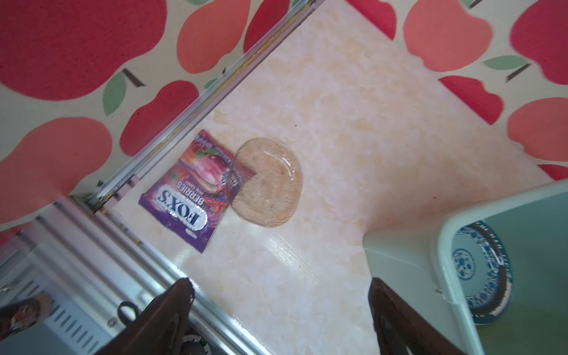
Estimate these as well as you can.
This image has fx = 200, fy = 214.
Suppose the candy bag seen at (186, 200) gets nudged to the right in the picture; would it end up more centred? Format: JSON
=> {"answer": "yes"}
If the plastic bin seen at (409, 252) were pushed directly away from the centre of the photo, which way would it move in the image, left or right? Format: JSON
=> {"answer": "right"}
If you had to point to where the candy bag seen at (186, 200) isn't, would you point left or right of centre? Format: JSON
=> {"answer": "right"}
